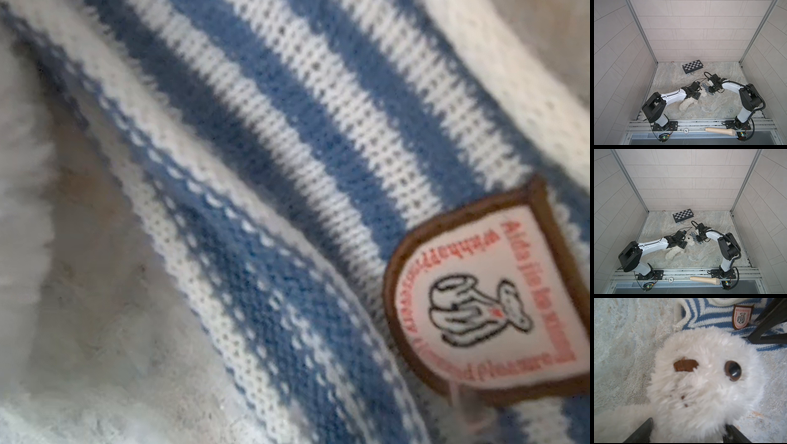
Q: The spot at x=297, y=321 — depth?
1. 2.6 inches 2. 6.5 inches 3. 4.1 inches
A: 3.
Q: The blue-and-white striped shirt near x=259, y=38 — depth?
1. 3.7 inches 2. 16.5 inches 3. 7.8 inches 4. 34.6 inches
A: 1.
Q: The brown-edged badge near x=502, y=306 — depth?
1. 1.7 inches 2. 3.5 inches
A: 2.
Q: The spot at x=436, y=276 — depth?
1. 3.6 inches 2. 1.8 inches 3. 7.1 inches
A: 1.
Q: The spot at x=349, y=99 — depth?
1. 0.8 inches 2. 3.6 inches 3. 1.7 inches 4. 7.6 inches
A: 2.
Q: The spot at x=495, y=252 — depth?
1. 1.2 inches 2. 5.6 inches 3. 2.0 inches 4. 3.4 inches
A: 4.
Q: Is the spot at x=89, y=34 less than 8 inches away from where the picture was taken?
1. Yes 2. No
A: 1.
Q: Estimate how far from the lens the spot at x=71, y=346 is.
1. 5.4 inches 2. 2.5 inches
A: 1.
